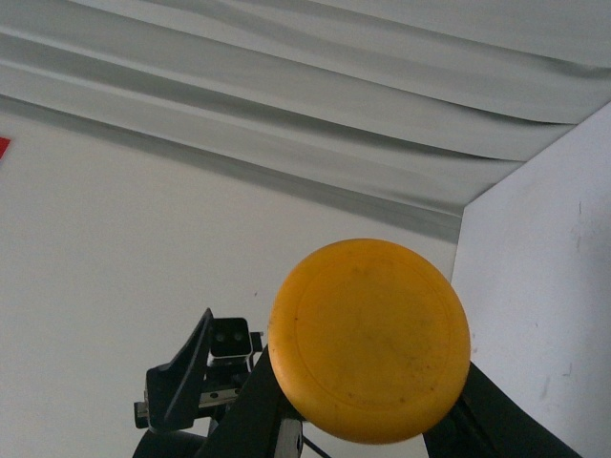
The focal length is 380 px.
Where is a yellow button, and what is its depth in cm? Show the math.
Pixel: (369, 352)
Endpoints: (268, 341), (469, 341)
Apparent span = 469 - 268 = 201 px
Actual span: about 3.6 cm
Depth = focal length * actual span / apparent span = 380 * 3.6 / 201 = 6.8 cm
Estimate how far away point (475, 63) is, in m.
0.451
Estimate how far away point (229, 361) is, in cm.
31.8
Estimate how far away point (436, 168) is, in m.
0.707
